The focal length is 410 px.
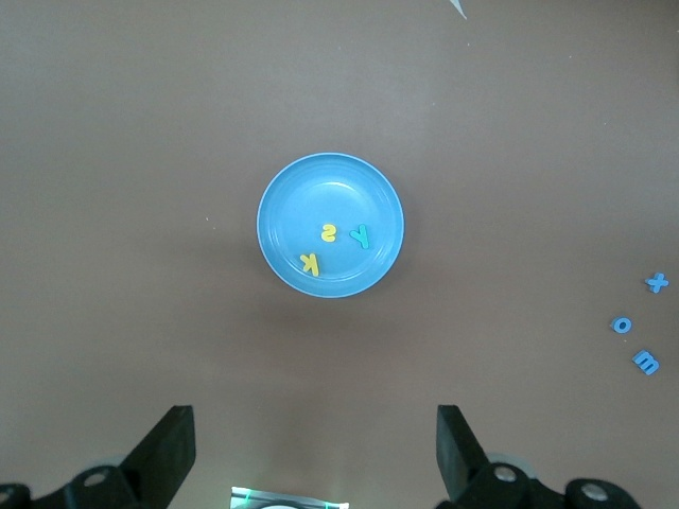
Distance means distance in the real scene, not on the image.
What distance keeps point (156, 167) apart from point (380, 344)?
0.41 meters

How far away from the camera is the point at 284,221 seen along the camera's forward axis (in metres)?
0.57

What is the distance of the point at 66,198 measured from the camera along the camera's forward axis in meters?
0.57

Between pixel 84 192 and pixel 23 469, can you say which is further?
pixel 23 469

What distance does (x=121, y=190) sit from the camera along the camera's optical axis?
1.850 feet

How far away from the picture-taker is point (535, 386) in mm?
637

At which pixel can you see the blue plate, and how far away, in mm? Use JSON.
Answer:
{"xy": [286, 191], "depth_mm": 556}

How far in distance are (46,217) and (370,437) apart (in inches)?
22.80

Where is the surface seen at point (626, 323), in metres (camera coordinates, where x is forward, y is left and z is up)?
(0.611, -0.426, -0.097)

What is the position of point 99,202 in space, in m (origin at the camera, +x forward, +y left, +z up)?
(0.567, 0.339, 0.080)

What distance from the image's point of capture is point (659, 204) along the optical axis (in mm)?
576

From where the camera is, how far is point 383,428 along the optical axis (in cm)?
64.9

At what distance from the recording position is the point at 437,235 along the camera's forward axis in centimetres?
58.3

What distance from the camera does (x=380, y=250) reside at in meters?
0.58

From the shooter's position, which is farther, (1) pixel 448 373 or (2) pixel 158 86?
(1) pixel 448 373

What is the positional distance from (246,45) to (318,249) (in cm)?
28.2

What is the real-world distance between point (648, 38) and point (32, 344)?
0.96m
